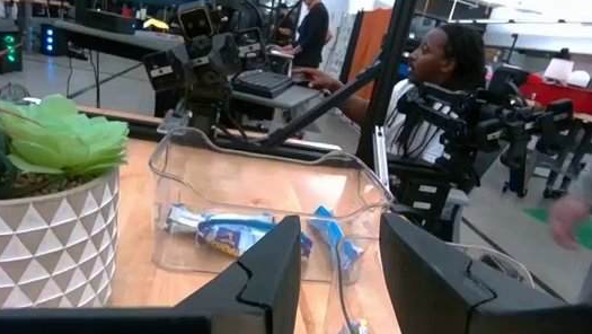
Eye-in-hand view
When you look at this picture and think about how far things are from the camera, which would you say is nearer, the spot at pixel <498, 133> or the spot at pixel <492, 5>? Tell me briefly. The nearer one is the spot at pixel <498, 133>.
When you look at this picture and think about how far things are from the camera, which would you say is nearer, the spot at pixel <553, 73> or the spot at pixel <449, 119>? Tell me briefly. The nearer one is the spot at pixel <449, 119>.
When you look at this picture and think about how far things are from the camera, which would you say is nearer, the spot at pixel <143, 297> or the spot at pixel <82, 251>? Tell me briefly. The nearer one is the spot at pixel <82, 251>.
